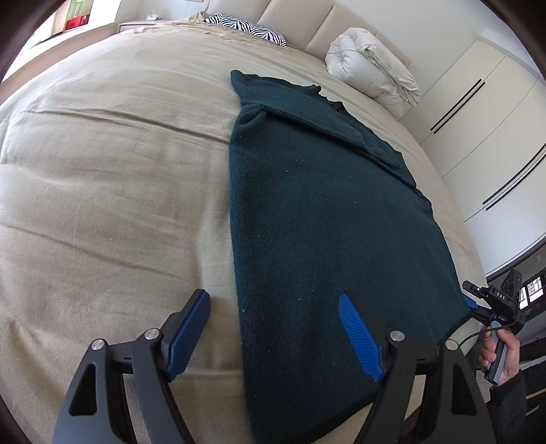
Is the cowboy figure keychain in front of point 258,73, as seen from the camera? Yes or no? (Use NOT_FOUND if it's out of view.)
NOT_FOUND

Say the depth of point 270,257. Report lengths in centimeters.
Point 270,257 sits about 14.5 centimetres away.

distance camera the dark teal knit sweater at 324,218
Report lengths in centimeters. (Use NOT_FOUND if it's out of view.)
I'd say 19.2 centimetres.

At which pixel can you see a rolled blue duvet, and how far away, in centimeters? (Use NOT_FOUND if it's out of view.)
NOT_FOUND

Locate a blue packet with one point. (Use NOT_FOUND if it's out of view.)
NOT_FOUND

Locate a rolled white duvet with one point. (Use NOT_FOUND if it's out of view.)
372,79

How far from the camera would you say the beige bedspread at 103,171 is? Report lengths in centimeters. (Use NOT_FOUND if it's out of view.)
Close to 12.0 centimetres.

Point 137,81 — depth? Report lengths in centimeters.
Estimated at 18.7 centimetres.

